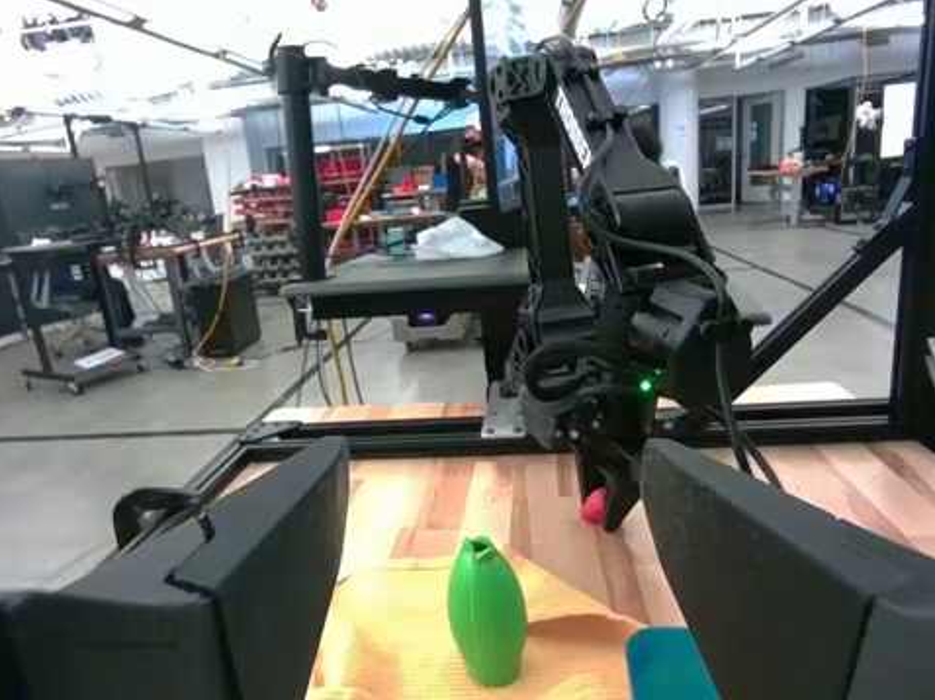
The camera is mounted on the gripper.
how far to the green toy near (484, 589) from the fingertips
A rough figure will do. Answer in a sentence. -> From the end effector fingertips to the green toy near (484, 589) it is 0.30 m.
